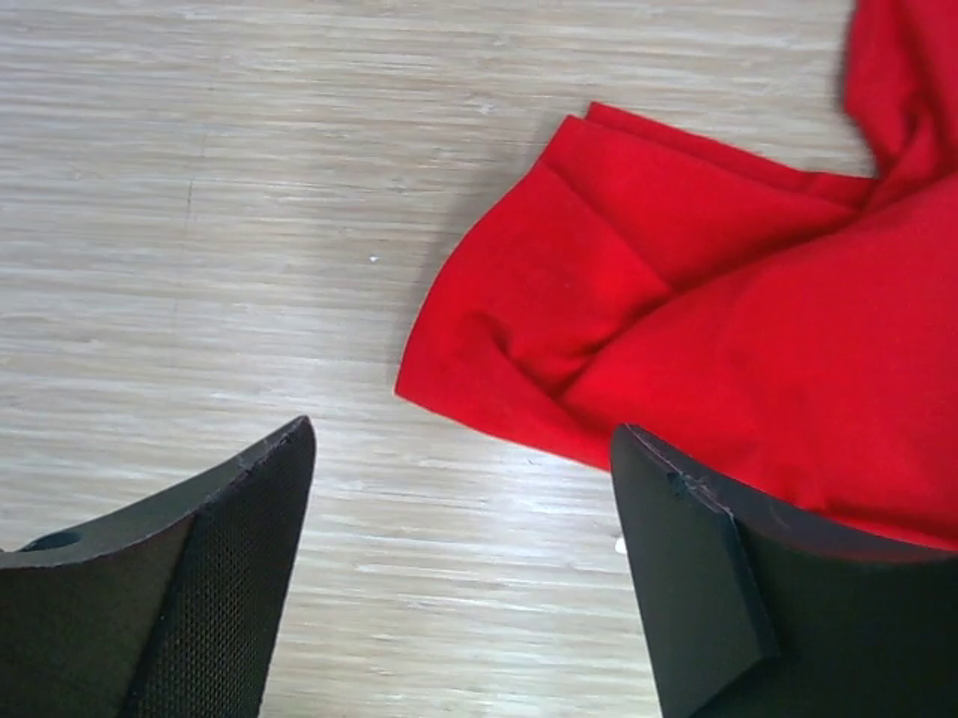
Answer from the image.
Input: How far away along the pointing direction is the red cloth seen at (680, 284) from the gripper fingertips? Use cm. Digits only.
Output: 13.8
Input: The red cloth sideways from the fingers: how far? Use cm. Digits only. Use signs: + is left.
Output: -10.6
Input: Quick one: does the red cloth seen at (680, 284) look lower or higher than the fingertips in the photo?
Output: higher
